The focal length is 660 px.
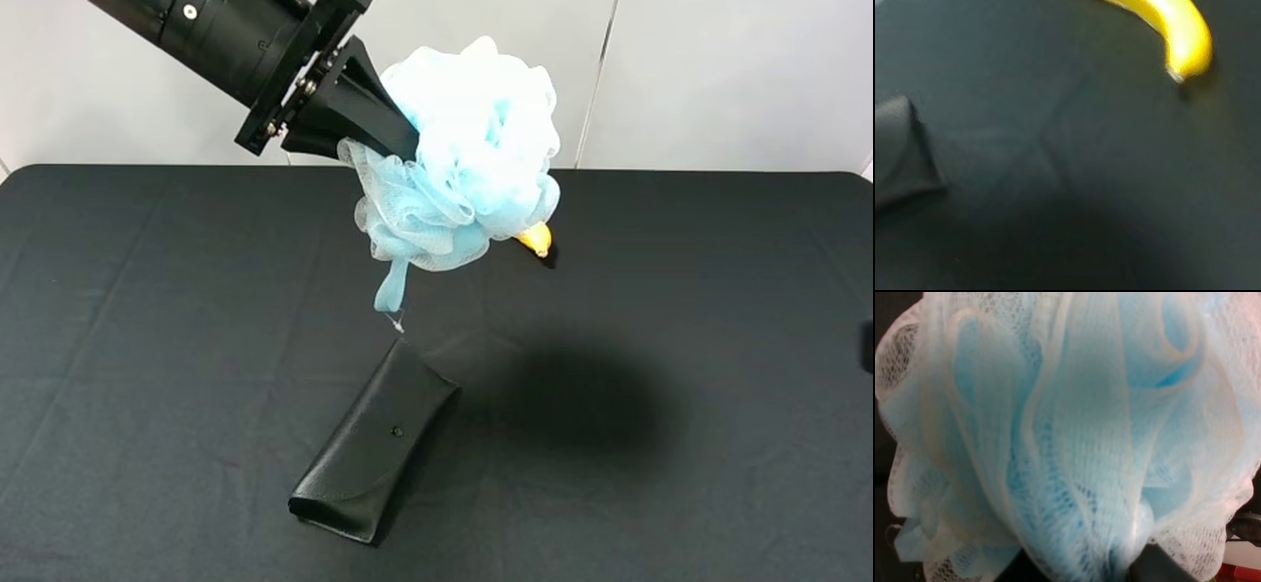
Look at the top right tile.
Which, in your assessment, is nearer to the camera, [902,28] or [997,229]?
[997,229]

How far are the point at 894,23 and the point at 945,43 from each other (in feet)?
0.155

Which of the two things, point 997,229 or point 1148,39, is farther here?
point 1148,39

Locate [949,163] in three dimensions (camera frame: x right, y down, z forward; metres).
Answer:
(-0.081, 0.013, 0.451)

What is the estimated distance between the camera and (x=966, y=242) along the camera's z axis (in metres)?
0.417

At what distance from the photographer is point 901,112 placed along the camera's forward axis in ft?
1.537

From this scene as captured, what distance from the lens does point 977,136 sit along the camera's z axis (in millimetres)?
464

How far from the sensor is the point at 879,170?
0.440 metres

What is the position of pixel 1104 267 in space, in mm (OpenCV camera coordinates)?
(22, 75, 412)

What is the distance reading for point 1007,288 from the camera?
40.1cm

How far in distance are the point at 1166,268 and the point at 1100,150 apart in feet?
0.311

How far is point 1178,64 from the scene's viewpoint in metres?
0.467

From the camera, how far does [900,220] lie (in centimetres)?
42.4

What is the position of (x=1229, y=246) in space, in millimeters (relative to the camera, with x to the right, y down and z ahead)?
(101, 64, 424)

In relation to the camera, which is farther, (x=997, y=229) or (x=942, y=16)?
(x=942, y=16)

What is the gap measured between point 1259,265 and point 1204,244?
3.4 centimetres

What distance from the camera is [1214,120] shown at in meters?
0.479

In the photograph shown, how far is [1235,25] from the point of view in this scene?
535 millimetres

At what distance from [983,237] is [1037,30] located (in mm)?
184

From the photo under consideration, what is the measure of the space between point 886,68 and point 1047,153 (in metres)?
0.145

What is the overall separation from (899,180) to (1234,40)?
0.917 ft
